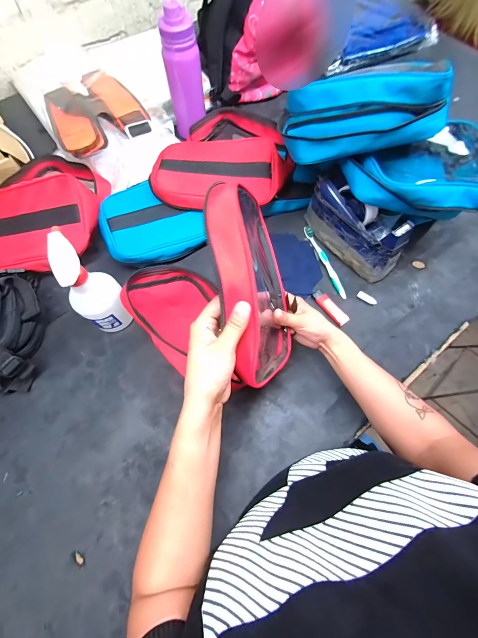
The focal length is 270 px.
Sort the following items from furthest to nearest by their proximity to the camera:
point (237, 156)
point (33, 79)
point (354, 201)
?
point (33, 79)
point (237, 156)
point (354, 201)

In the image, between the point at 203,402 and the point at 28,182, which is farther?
the point at 28,182

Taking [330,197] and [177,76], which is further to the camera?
[177,76]

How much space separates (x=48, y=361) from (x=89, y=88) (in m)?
0.656

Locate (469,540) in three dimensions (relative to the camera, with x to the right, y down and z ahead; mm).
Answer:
(144, 138, 170)

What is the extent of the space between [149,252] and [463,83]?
1083mm

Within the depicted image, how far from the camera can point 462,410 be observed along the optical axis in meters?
1.231

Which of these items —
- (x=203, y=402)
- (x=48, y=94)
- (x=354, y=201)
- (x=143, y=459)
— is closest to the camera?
(x=203, y=402)

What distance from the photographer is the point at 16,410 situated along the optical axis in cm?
46.3

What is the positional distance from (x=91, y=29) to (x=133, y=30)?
0.127m

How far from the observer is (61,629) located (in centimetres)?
35.3

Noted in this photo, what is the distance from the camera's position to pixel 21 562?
1.259 ft

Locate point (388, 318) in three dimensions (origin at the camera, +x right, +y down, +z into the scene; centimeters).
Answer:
(28.1, -0.1, 51.4)

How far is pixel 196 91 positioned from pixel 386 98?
42.6 centimetres

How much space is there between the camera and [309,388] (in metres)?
0.471

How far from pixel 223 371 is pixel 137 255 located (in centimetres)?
35.5

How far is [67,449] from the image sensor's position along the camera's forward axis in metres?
0.436

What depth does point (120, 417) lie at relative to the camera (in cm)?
45.2

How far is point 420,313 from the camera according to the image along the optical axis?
517mm

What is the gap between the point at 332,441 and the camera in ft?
1.428

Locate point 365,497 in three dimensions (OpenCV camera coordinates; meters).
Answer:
(0.106, 0.148, 0.227)

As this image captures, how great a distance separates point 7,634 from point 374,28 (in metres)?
1.503

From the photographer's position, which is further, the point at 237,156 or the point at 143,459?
the point at 237,156
